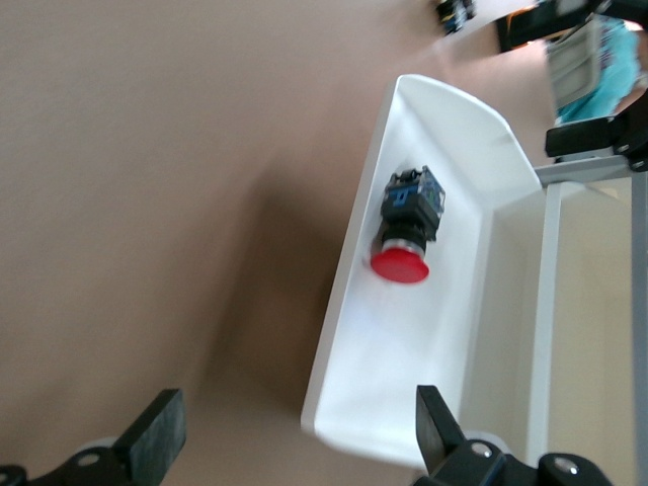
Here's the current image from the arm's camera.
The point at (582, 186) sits 36 centimetres from the camera.
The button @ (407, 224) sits 28 centimetres from the camera.
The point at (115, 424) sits 28 centimetres from the camera.
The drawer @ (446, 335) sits 35 centimetres from the camera.
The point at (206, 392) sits 33 centimetres from the camera.
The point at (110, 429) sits 28 centimetres from the camera.
